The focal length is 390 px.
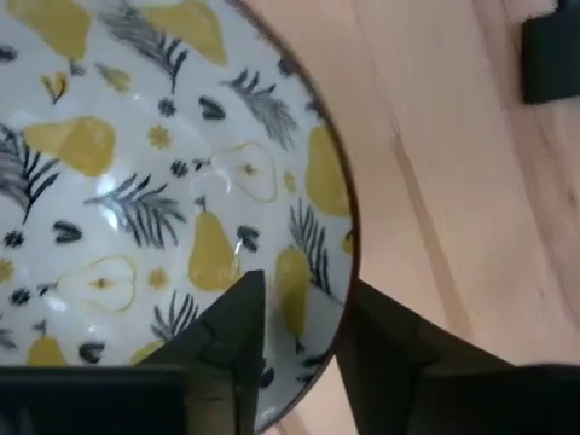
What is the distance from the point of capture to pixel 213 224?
117 mm

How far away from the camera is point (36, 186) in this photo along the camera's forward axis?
111 millimetres

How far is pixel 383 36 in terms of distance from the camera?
12.6cm

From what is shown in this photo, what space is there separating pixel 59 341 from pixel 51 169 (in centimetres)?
5.1

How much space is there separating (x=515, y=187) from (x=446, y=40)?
0.182 ft

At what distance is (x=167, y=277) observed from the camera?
12.2cm

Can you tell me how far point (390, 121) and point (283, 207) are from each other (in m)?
0.058

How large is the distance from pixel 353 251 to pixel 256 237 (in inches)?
1.34

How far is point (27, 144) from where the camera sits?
0.106 m

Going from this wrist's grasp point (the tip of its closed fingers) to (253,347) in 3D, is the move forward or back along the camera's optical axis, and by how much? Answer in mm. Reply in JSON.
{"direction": "back", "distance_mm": 35}

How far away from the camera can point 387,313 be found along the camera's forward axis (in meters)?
0.078

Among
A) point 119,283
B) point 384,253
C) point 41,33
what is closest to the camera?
point 41,33

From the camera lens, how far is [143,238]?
122 mm

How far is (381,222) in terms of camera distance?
14.3 cm

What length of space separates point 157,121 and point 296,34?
53mm

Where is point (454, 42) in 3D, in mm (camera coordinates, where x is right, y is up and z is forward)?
(52, 55, 128)

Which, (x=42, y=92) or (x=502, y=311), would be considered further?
(x=502, y=311)

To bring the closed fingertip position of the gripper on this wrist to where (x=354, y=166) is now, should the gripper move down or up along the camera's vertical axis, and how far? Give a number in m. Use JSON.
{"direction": "up", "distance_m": 0.038}

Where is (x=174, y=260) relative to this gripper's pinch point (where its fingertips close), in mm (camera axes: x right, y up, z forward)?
(-39, 7, 12)

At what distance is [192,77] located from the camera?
0.096 m

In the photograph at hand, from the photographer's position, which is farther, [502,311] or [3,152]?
[502,311]

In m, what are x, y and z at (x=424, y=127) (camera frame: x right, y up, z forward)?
(0.045, 0.030, 0.135)

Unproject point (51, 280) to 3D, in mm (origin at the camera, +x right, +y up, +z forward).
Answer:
(-74, -20, 115)

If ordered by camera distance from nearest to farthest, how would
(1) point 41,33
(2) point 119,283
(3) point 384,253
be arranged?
(1) point 41,33 < (2) point 119,283 < (3) point 384,253

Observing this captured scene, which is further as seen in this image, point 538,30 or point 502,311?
point 502,311

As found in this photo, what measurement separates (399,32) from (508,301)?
0.107 m

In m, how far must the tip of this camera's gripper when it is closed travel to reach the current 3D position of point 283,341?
0.018
